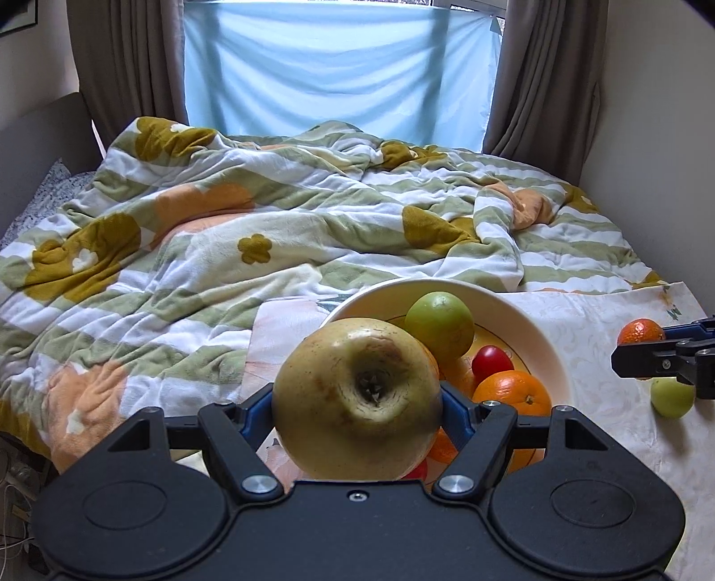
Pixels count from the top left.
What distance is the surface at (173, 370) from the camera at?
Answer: That's 42.4 centimetres.
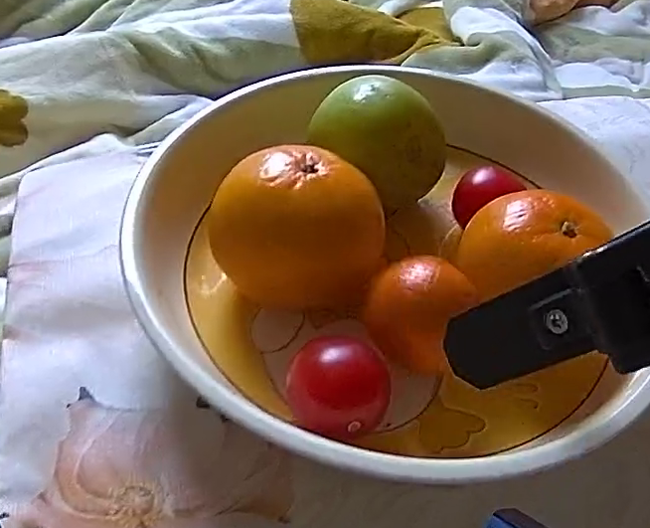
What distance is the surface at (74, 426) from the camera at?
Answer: That's 21.9 centimetres.
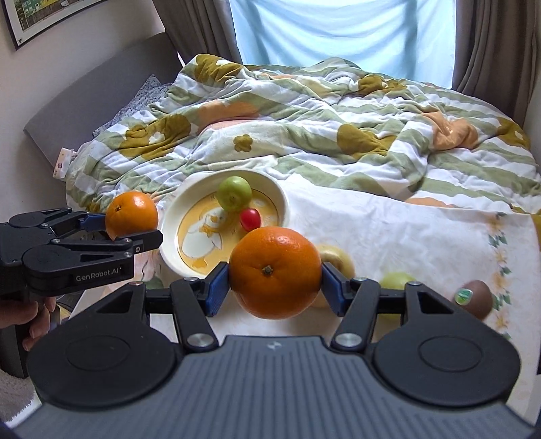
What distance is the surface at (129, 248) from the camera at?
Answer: That's 16.6 centimetres.
